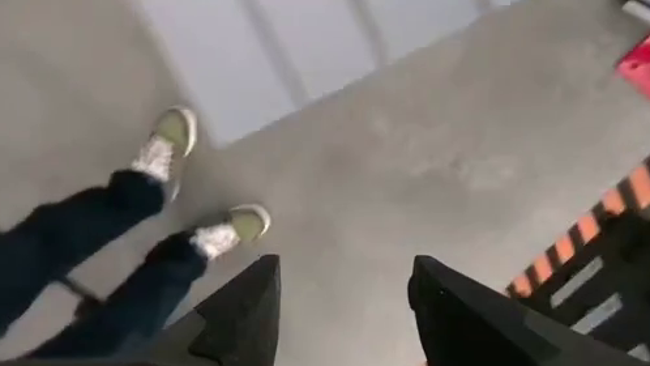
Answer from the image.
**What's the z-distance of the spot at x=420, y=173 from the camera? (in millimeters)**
I'd say 927mm.

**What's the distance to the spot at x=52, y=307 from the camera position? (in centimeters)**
About 137.2cm.

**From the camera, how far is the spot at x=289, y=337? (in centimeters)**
The spot at x=289, y=337 sits about 117.6cm away.

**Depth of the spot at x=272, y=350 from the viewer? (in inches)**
That's 3.7in.

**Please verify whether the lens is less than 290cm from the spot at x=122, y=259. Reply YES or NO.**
YES.

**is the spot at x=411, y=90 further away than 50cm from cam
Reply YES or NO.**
YES.

